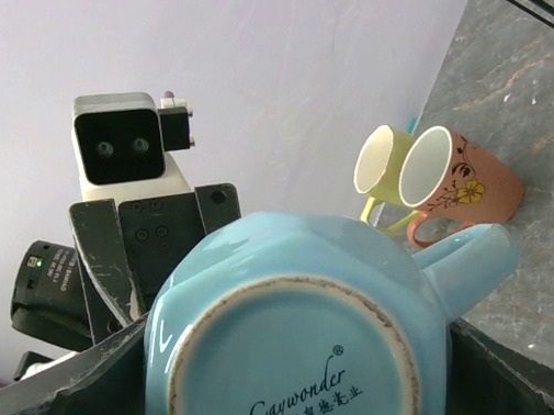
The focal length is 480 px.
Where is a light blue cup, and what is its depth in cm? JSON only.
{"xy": [300, 313], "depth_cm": 8.9}
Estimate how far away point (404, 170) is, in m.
0.492
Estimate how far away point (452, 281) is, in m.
0.128
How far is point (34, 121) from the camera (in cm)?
65.8
